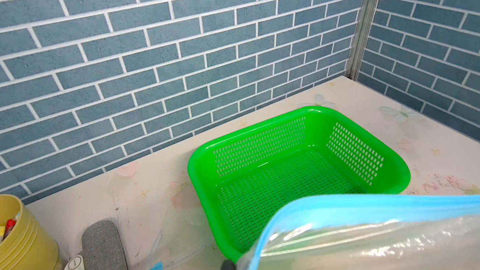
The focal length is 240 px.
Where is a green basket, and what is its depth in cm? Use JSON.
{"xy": [305, 154], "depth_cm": 61.1}
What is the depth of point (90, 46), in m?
0.474
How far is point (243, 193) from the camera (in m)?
0.532
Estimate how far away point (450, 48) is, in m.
0.654
